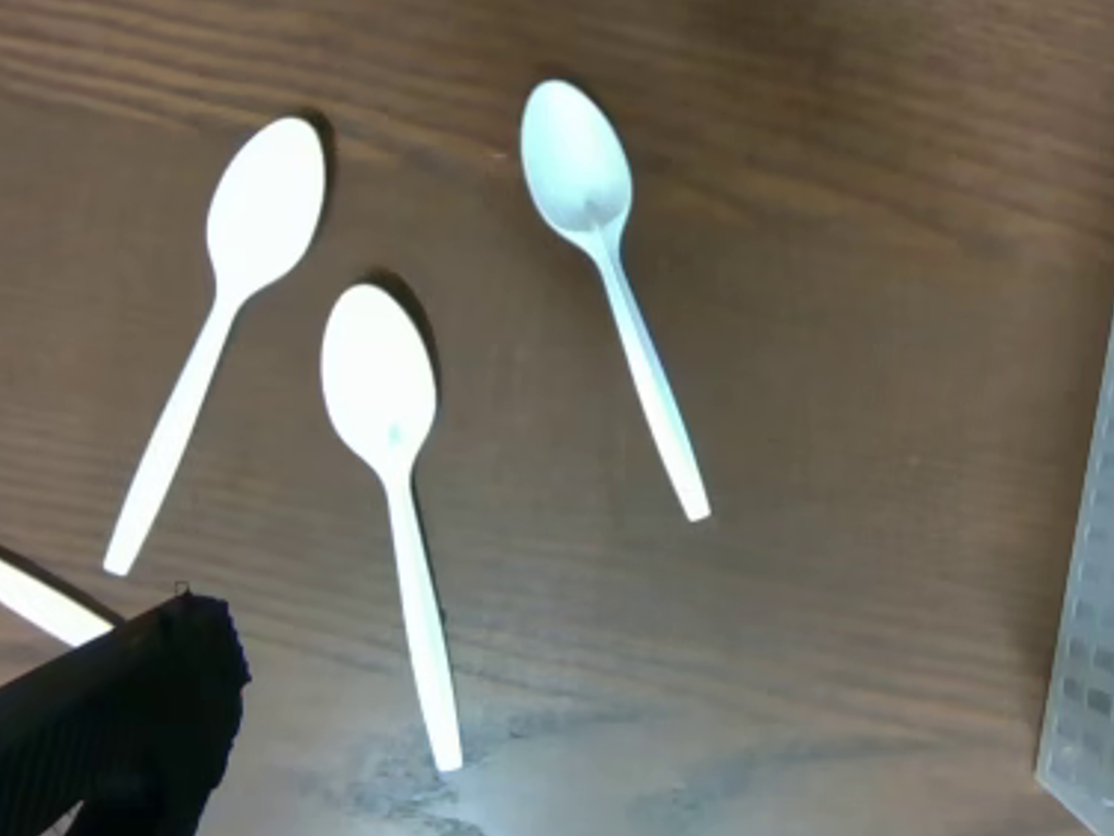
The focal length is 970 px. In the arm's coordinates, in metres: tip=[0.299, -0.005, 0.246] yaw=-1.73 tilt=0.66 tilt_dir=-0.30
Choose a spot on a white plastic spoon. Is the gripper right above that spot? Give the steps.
White plastic spoon: pixel (268, 200)
Spot straight below the gripper: (601, 543)
Error right in the image ≈ -0.123 m
Error up in the image ≈ 0.121 m
Image right, in the arm's axes = (cos(yaw), sin(yaw)) = (cos(-1.73), sin(-1.73)) = (-0.159, -0.987)
Image up, in the arm's axes = (-sin(yaw), cos(yaw)) = (0.987, -0.159)
Move = error right × image right + error up × image up = -0.123 × (-0.159, -0.987) + 0.121 × (0.987, -0.159) = (0.139, 0.102) m
Goal = tip + move = (0.299, -0.005) + (0.139, 0.102) = (0.438, 0.097) m
Distance to move = √(0.139² + 0.102²) = 0.172 m
Lined up (within 0.02 m)? 0.172 ≥ 0.02, so no
